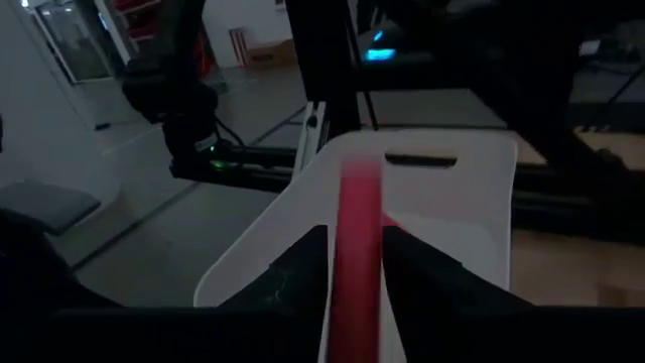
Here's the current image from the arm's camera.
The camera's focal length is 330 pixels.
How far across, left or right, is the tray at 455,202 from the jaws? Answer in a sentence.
The side-to-side move that centers the gripper on the tray at 455,202 is 8.8 cm right.
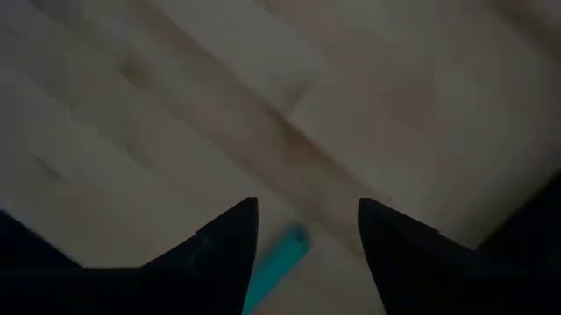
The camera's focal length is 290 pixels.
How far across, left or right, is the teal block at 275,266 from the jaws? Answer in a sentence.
The side-to-side move that centers the gripper on the teal block at 275,266 is 1.7 cm left.
